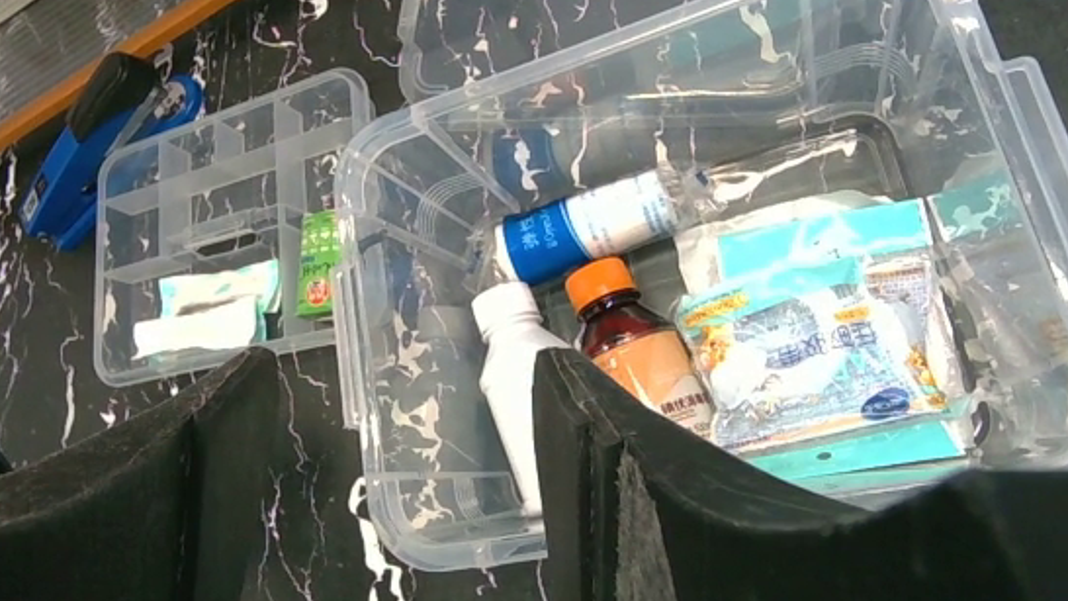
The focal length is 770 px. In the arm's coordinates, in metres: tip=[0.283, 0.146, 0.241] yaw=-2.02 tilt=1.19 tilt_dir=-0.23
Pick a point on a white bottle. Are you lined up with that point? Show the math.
White bottle: at (507, 316)
Spot straight below the gripper: (659, 424)
Offset right in the image: about -0.057 m
Offset up in the image: about 0.049 m
Image right, in the arm's axes = (cos(yaw), sin(yaw)) = (cos(-2.02), sin(-2.02)) = (-0.434, -0.901)
Image up, in the arm's axes = (-sin(yaw), cos(yaw)) = (0.901, -0.434)
Move = offset right * image right + offset up * image up = -0.057 * (-0.434, -0.901) + 0.049 * (0.901, -0.434) = (0.069, 0.030) m
Goal = tip + move = (0.283, 0.146) + (0.069, 0.030) = (0.352, 0.176) m
Length of the move = sqrt(0.069^2 + 0.030^2) = 0.075 m
Lined up (within 0.02 m)? 0.075 >= 0.02, so no
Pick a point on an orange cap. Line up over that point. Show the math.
Orange cap: at (607, 277)
Spot straight below the gripper: (659, 424)
Offset right in the image: about -0.011 m
Offset up in the image: about 0.061 m
Image right, in the arm's axes = (cos(yaw), sin(yaw)) = (cos(-2.02), sin(-2.02)) = (-0.434, -0.901)
Image up, in the arm's axes = (-sin(yaw), cos(yaw)) = (0.901, -0.434)
Move = offset right * image right + offset up * image up = -0.011 * (-0.434, -0.901) + 0.061 * (0.901, -0.434) = (0.060, -0.017) m
Goal = tip + move = (0.283, 0.146) + (0.060, -0.017) = (0.343, 0.129) m
Length of the move = sqrt(0.060^2 + (-0.017)^2) = 0.062 m
Lined up to begin with (within 0.02 m)? 0.062 >= 0.02, so no
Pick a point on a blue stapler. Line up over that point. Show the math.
Blue stapler: at (124, 106)
Spot straight below the gripper: (659, 424)
Offset right in the image: about -0.305 m
Offset up in the image: about 0.204 m
Image right, in the arm's axes = (cos(yaw), sin(yaw)) = (cos(-2.02), sin(-2.02)) = (-0.434, -0.901)
Image up, in the arm's axes = (-sin(yaw), cos(yaw)) = (0.901, -0.434)
Move = offset right * image right + offset up * image up = -0.305 * (-0.434, -0.901) + 0.204 * (0.901, -0.434) = (0.316, 0.186) m
Goal = tip + move = (0.283, 0.146) + (0.316, 0.186) = (0.599, 0.332) m
Length of the move = sqrt(0.316^2 + 0.186^2) = 0.367 m
Lined up to begin with (within 0.02 m)? 0.367 >= 0.02, so no
